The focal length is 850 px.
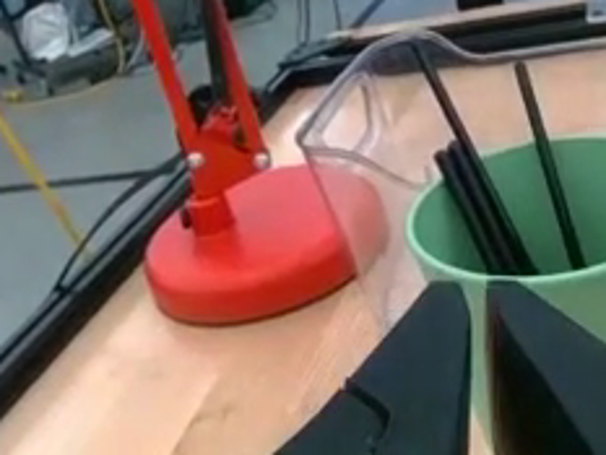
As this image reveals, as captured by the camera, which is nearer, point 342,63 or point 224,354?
point 224,354

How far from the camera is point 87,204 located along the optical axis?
314.1cm

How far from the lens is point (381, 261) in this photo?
1.325ft

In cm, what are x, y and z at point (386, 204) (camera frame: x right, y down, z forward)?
(3.8, -1.1, 37.9)

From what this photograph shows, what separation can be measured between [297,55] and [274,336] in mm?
440

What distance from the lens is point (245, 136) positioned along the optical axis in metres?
0.497

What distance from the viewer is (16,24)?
477.5cm

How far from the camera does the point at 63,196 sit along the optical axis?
325.0cm

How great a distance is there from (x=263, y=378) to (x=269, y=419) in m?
0.032

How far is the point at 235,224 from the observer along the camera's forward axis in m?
0.519

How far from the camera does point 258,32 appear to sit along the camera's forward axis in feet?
14.625

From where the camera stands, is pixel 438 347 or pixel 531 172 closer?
pixel 438 347

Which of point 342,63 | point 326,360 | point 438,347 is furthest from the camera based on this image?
point 342,63

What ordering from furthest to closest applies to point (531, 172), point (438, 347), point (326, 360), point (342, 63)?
point (342, 63), point (326, 360), point (531, 172), point (438, 347)

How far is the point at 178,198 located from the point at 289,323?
0.598 feet

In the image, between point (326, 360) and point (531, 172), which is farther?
point (326, 360)

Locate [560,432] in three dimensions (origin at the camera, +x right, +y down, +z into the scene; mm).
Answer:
(23, 18, 73)

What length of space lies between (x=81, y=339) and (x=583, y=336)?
0.453 m

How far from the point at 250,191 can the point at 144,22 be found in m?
0.140

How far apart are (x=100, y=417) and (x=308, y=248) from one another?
5.37 inches

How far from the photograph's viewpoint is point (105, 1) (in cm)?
450.9

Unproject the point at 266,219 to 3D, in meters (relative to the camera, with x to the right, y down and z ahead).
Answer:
(-0.020, -0.005, 0.516)

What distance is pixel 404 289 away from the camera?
406 millimetres
